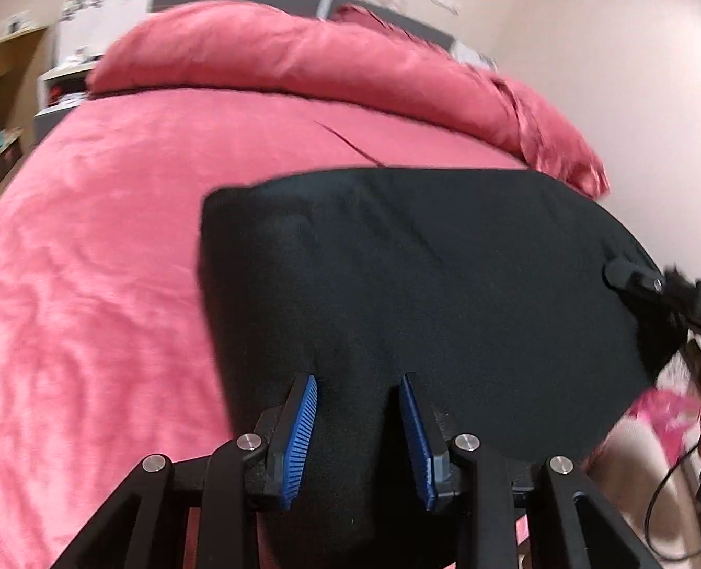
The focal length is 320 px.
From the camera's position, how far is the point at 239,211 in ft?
0.638

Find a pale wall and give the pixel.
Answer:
[626, 61]

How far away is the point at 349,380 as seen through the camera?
0.386ft

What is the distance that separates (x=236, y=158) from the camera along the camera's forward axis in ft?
1.172

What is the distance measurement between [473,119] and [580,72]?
1.553 meters

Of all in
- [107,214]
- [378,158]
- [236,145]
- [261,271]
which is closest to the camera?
[261,271]

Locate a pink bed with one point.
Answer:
(77, 296)

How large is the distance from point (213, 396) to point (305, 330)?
0.297 ft

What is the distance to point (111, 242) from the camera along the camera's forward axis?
220mm

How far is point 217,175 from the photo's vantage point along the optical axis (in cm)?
32.3

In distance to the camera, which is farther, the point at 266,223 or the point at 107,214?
the point at 107,214

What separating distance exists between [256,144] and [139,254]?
24.6cm

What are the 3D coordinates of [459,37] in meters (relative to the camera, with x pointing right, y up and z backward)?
(0.797, 1.850, -1.761)

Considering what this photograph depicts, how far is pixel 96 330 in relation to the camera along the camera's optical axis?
171mm

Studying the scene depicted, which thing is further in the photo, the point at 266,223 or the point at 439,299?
the point at 266,223

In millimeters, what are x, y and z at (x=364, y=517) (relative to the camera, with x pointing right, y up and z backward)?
(4, -77, -86)

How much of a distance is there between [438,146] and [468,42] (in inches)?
81.33

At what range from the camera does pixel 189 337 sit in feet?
0.644

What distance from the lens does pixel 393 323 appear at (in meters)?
0.137
